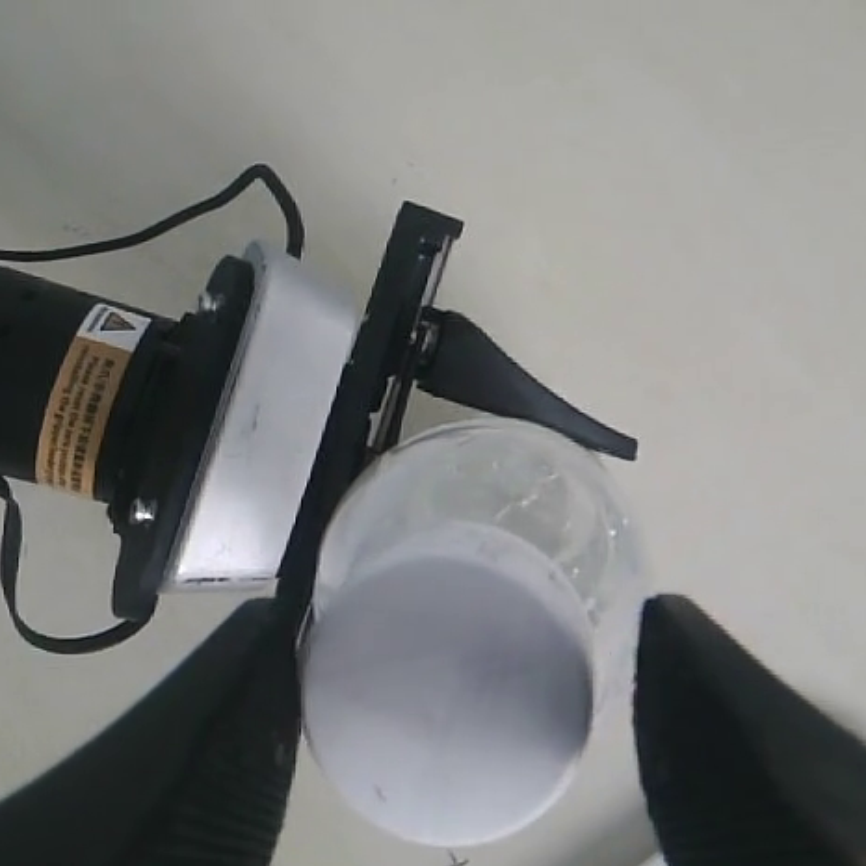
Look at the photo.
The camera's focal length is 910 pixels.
Only counting the approach direction, the label at [97, 357] is forward of the fingertip plane by 132 millimetres.
Relative to the jaws, the side-to-side position of the label at [97, 357] is 96 millimetres left.
